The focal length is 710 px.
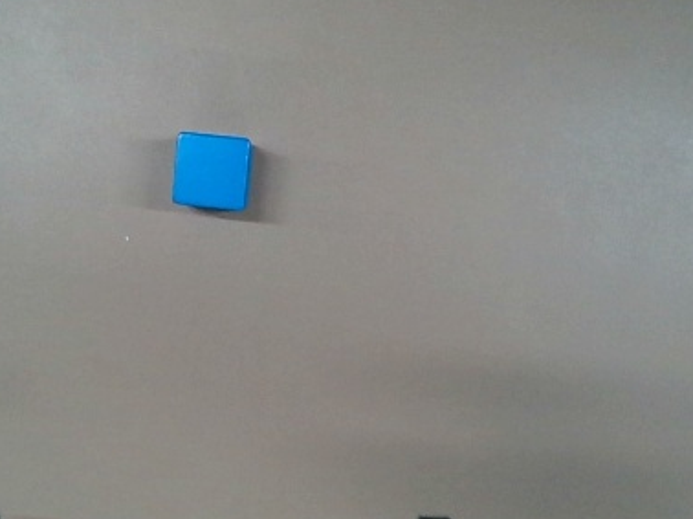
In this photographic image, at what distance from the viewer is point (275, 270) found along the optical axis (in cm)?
53.8

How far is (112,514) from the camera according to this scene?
1.787ft

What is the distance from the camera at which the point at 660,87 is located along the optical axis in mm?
553

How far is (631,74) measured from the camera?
0.55 m

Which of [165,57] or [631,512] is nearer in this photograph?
[165,57]

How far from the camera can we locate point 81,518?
1.780 ft

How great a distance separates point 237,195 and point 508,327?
0.765 feet

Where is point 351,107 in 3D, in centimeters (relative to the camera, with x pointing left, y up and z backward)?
(-0.2, 11.2, -53.2)

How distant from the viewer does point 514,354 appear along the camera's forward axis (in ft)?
1.85

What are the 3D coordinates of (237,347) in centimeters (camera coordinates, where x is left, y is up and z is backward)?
(8.5, -6.8, -54.1)

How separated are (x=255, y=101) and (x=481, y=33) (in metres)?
0.17

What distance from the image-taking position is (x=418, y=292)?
0.55 meters

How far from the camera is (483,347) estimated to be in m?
0.56

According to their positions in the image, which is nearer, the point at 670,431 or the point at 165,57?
the point at 165,57

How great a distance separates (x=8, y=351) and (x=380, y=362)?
11.39 inches

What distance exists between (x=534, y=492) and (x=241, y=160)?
0.35m

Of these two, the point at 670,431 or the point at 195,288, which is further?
the point at 670,431

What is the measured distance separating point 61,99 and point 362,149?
8.93 inches

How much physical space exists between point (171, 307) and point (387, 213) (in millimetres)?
179

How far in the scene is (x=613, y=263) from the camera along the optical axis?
56.3cm

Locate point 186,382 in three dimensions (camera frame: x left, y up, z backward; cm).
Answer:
(12.5, -9.6, -54.0)
